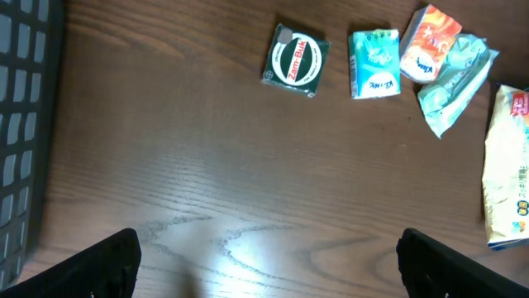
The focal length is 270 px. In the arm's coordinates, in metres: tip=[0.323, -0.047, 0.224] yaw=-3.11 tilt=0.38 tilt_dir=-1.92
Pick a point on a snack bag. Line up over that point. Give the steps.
Snack bag: at (506, 181)
Spot straight below the gripper: (237, 157)
Offset right in the image: about 0.362 m
Offset up in the image: about -0.034 m
Image right, in the arm's axes = (cos(yaw), sin(yaw)) = (cos(-3.11), sin(-3.11)) = (-1.000, -0.032)
Image up, in the arm's axes = (-sin(yaw), cos(yaw)) = (0.032, -1.000)
Move = offset right * image right + offset up * image up = 0.362 * (-1.000, -0.032) + (-0.034) * (0.032, -1.000) = (-0.363, 0.022) m
New position = tip + move = (0.323, -0.047) + (-0.363, 0.022) = (-0.040, -0.025) m
Length of the move = sqrt((-0.363)^2 + 0.022^2) = 0.364 m
Lined up to begin with (within 0.02 m)? 0.364 >= 0.02, so no
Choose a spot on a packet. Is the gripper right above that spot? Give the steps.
Packet: at (374, 45)
Spot straight below the gripper: (237, 157)
Offset right in the image: about 0.150 m
Offset up in the image: about 0.129 m
Image right, in the arm's axes = (cos(yaw), sin(yaw)) = (cos(-3.11), sin(-3.11)) = (-1.000, -0.032)
Image up, in the arm's axes = (-sin(yaw), cos(yaw)) = (0.032, -1.000)
Move = offset right * image right + offset up * image up = 0.150 * (-1.000, -0.032) + 0.129 * (0.032, -1.000) = (-0.146, -0.134) m
New position = tip + move = (0.323, -0.047) + (-0.146, -0.134) = (0.177, -0.181) m
Length of the move = sqrt((-0.146)^2 + (-0.134)^2) = 0.198 m
Lined up (within 0.02 m)? 0.198 >= 0.02, so no
